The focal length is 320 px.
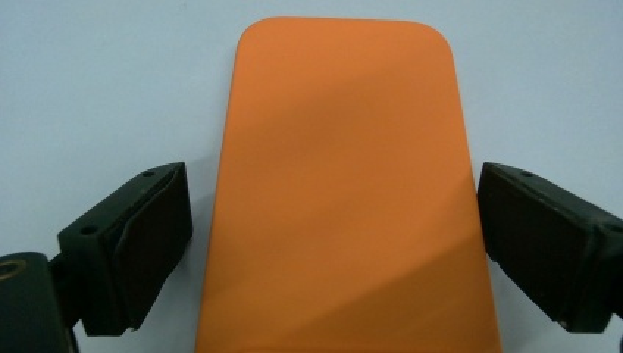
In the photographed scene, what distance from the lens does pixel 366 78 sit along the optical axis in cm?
9.7

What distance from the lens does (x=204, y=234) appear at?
0.098 m

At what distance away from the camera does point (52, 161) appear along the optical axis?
105mm

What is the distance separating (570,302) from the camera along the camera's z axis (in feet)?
0.203

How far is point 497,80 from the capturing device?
4.72 inches

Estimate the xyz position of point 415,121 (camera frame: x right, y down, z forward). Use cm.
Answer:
(3.0, -1.6, 9.2)

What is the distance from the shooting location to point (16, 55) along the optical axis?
0.120m

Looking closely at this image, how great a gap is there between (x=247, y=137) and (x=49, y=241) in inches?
2.70

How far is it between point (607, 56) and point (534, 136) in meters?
0.052

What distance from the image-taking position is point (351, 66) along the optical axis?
3.88 inches

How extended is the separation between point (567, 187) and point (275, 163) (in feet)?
0.317

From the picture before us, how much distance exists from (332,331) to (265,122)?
57mm

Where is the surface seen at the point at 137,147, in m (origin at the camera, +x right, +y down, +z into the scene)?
(-0.059, -0.010, 0.107)

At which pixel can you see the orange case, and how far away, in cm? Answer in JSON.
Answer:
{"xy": [341, 191], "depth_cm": 8.5}

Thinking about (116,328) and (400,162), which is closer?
(116,328)

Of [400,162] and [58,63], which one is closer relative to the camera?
[400,162]

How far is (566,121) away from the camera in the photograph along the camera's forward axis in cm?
11.4
